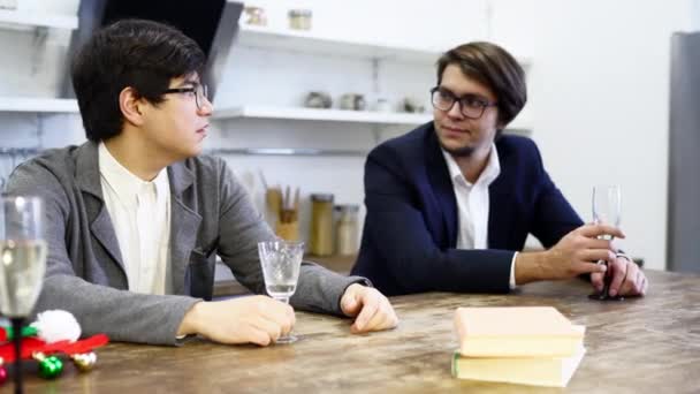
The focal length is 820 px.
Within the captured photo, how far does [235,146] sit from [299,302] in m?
2.03

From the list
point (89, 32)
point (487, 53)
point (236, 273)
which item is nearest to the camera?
point (236, 273)

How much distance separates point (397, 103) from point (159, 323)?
116 inches

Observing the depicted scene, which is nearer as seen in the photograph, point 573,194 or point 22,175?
point 22,175

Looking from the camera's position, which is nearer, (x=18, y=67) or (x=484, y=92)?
(x=484, y=92)

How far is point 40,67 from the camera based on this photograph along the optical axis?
3125mm

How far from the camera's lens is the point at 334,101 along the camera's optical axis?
3.93 meters

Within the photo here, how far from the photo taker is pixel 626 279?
1.90 m

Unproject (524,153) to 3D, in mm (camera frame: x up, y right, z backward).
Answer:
(134, 542, -2543)

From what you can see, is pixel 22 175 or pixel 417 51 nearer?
pixel 22 175

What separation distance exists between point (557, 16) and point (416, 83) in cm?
83

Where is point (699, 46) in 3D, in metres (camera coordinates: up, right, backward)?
(0.67, 1.55, -3.64)

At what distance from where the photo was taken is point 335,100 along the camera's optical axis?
155 inches

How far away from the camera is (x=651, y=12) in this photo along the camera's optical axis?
3.85 meters

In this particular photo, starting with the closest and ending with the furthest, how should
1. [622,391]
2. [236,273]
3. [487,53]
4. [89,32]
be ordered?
[622,391] < [236,273] < [487,53] < [89,32]

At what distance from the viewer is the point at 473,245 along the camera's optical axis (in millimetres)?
2400

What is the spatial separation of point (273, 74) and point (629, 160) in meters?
1.74

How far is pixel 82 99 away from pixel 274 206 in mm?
1816

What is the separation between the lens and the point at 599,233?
189 centimetres

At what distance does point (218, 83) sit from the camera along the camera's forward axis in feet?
11.0

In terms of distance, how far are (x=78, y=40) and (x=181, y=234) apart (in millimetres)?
1496

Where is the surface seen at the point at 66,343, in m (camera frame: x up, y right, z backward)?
(-0.22, -0.43, -1.23)

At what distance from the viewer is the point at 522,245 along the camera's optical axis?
2518 millimetres
